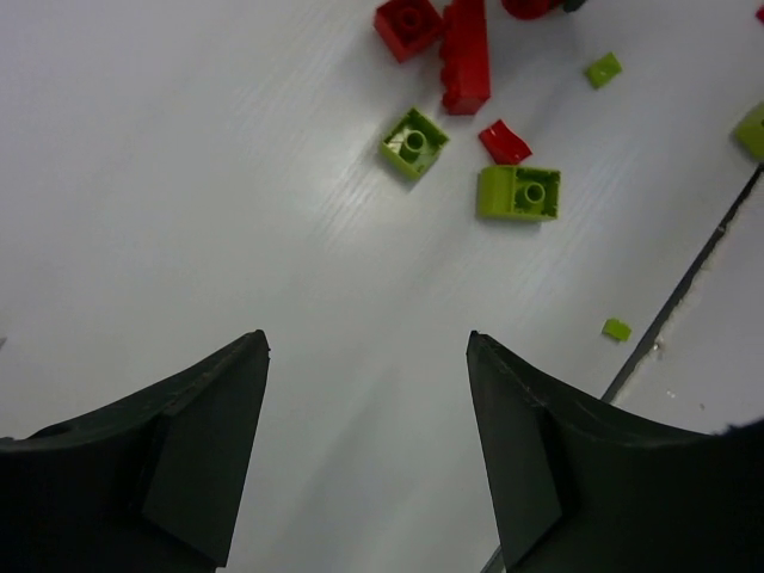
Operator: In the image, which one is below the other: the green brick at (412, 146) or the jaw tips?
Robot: In the image, the jaw tips are below the green brick at (412, 146).
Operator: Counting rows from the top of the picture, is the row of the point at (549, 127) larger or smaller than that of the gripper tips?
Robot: The row number is smaller for the point at (549, 127).
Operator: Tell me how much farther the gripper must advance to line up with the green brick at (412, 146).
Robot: About 17.6 centimeters along the axis.
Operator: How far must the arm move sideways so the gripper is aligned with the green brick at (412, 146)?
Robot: From here, 2.5 centimeters right.
